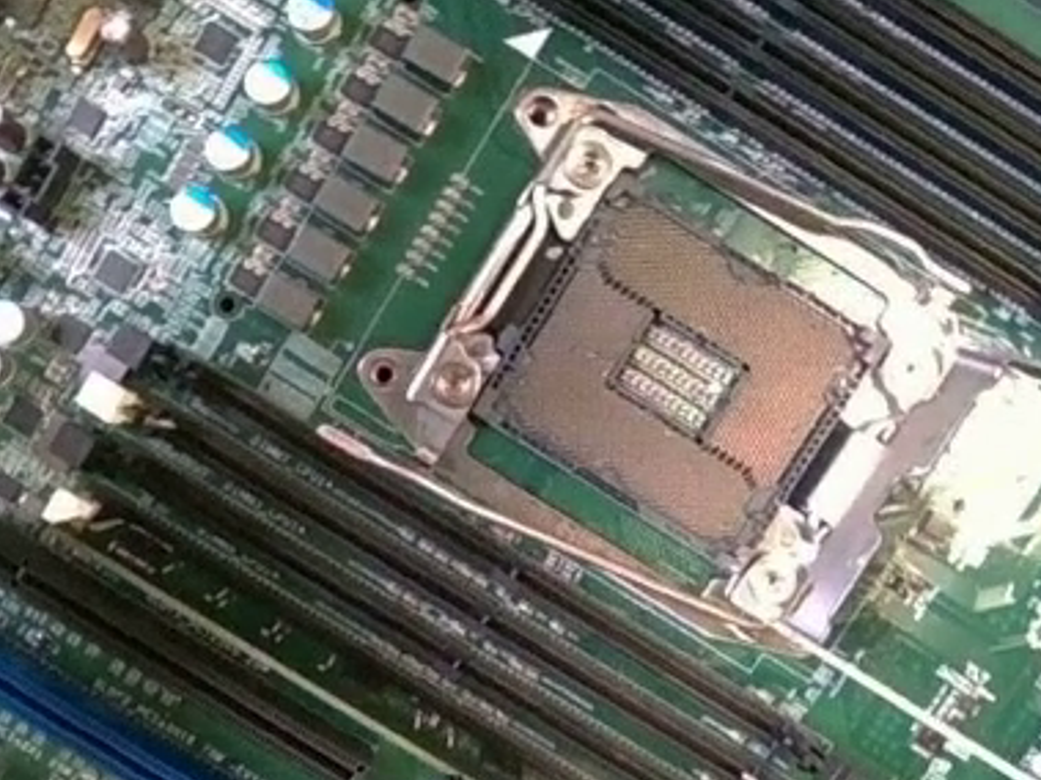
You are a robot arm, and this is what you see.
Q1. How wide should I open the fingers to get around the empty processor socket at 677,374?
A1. Around 5.8 cm.

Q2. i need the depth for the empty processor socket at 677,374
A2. Around 20.1 cm.

